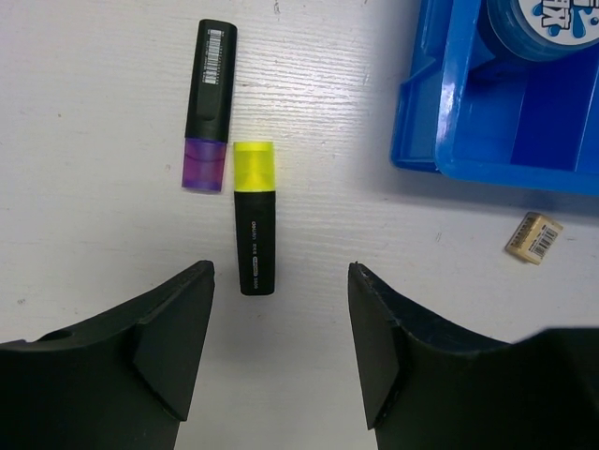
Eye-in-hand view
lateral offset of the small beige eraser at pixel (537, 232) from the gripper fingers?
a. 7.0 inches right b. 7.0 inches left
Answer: a
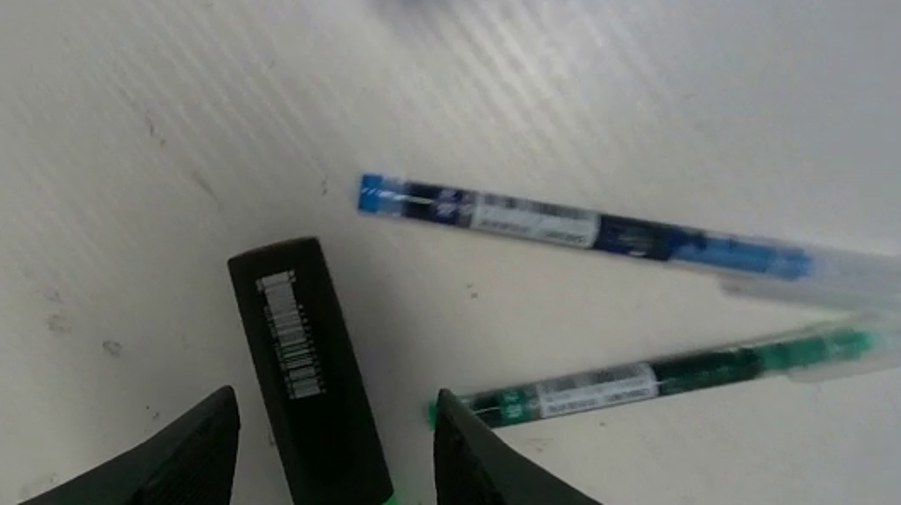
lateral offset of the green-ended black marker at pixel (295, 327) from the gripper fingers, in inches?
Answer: 0.4 inches left.
